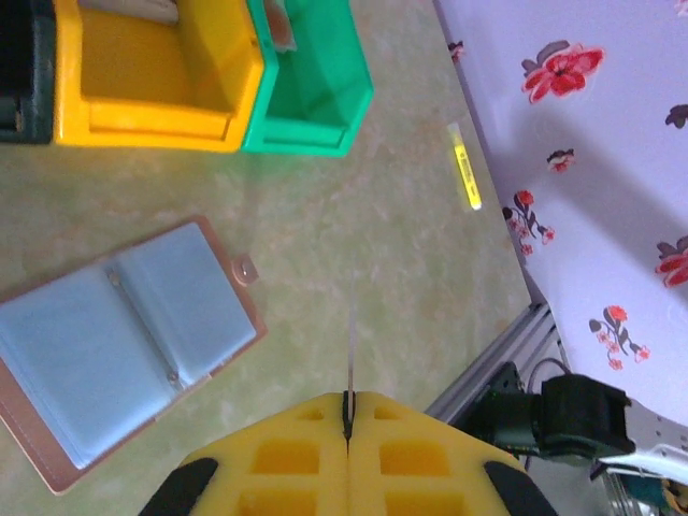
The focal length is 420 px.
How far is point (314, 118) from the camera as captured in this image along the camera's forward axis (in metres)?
0.410

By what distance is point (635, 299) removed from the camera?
67.9 centimetres

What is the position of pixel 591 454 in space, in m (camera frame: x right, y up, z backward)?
(0.249, -0.197, -0.420)

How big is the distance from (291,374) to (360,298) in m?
0.112

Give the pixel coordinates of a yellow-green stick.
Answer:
(464, 166)

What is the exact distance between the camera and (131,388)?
0.811ft

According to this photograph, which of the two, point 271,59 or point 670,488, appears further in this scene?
point 670,488

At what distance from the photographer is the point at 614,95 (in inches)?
24.80

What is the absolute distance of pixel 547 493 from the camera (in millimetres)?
611

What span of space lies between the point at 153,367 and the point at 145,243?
80 mm

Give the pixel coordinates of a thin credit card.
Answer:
(352, 348)

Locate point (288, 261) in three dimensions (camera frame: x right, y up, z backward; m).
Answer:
(-0.048, -0.004, -0.365)

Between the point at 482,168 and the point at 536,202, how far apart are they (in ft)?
0.422

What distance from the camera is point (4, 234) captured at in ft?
0.751

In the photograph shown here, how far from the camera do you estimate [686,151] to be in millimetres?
596

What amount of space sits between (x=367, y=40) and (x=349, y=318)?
1.178 feet

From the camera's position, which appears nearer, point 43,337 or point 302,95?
point 43,337

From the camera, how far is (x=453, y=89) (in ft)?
2.247

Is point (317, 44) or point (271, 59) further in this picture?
point (317, 44)
